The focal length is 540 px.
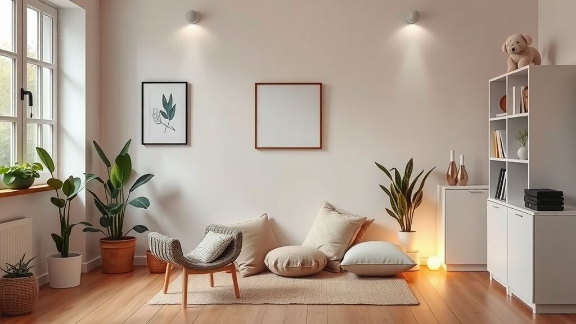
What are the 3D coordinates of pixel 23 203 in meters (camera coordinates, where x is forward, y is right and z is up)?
(4.42, -2.18, -0.34)

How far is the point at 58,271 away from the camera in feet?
15.0

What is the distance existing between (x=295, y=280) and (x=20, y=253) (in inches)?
90.0

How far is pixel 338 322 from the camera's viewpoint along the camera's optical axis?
3.68 metres

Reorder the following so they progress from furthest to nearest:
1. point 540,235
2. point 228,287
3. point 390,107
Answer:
point 390,107 > point 228,287 > point 540,235

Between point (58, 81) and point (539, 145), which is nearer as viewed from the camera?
point (539, 145)

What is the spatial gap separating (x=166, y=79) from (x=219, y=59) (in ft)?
1.91

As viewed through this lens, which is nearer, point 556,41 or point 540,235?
point 540,235

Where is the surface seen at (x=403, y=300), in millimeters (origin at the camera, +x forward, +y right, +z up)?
(4188, 903, -1078)

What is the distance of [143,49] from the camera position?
5520 mm

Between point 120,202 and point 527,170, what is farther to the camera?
point 120,202

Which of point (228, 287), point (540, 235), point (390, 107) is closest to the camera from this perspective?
point (540, 235)

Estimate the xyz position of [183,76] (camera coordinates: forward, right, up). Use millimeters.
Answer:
(5508, -1078, 875)

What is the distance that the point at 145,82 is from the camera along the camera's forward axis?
5492 mm

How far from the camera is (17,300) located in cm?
379

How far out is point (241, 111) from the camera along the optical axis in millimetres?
5488

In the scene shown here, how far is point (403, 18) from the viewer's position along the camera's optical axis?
5.39m

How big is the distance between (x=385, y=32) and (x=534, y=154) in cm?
203

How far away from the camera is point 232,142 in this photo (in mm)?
5504

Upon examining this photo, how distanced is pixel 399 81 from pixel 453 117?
65 centimetres

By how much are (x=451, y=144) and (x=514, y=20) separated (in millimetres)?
1385

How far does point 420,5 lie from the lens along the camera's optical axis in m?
5.39

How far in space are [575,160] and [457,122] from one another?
1.46 meters
